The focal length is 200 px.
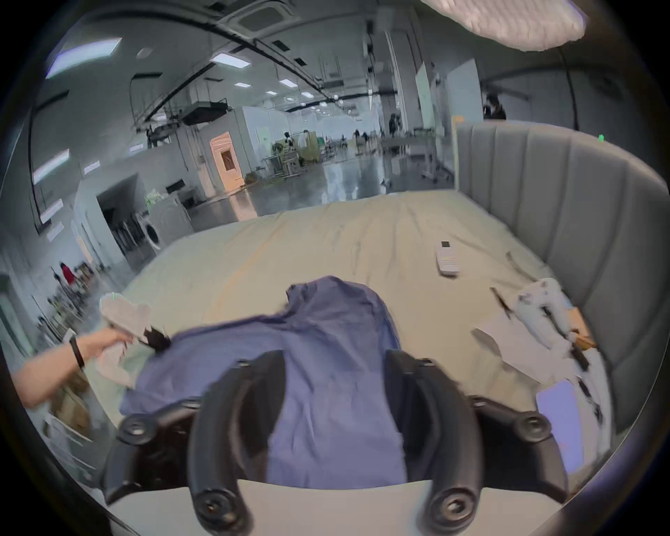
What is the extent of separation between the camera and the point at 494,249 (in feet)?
1.306

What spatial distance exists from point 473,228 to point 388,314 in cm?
39.9

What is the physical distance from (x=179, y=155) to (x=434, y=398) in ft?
27.514

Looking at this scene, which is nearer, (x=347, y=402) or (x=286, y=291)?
(x=347, y=402)

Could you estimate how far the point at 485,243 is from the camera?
1.392ft

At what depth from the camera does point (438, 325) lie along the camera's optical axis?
30.3 cm

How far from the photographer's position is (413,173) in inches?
108.85

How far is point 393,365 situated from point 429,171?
11.300ft

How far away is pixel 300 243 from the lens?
2.068ft

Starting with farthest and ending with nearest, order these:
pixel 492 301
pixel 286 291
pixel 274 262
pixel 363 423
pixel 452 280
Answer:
pixel 274 262 → pixel 286 291 → pixel 452 280 → pixel 492 301 → pixel 363 423

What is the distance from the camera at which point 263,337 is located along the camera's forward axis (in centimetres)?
36.1

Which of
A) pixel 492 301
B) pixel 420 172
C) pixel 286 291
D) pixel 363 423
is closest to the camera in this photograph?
pixel 363 423

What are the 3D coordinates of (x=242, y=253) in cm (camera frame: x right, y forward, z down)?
(-34.2, 68.1, -5.6)

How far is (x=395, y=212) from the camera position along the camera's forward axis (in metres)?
0.665

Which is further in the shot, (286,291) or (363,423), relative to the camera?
(286,291)

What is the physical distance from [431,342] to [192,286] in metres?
0.734

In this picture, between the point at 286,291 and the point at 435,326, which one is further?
the point at 286,291

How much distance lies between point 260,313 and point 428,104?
13.161 ft

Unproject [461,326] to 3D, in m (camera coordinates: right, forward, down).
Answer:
(0.217, 0.286, 0.101)

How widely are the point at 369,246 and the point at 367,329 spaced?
0.873 feet

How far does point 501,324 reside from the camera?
25.6cm

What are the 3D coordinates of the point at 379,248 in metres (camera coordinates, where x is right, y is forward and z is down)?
(0.117, 0.517, -0.053)

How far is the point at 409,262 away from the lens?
444 millimetres
